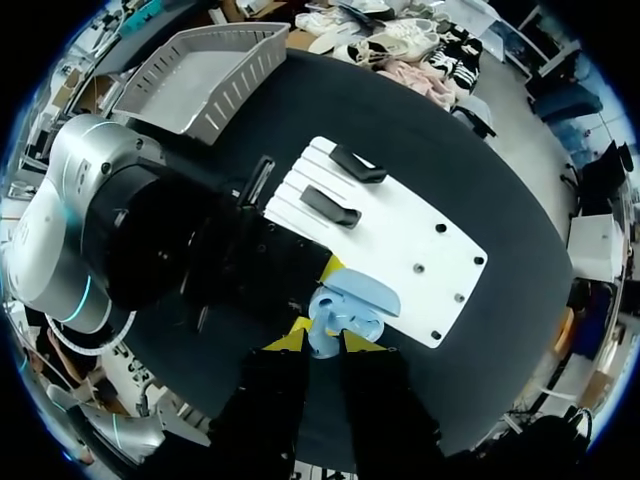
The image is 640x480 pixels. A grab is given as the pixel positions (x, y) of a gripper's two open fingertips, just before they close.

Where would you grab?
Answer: [[346, 183], [365, 157]]

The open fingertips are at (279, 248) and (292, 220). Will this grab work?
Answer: No

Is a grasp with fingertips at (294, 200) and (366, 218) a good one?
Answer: Yes

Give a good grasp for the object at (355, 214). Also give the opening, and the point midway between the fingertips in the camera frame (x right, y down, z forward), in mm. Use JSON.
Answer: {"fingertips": [[319, 225], [339, 194]], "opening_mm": 42, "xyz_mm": [6, -48, 240]}

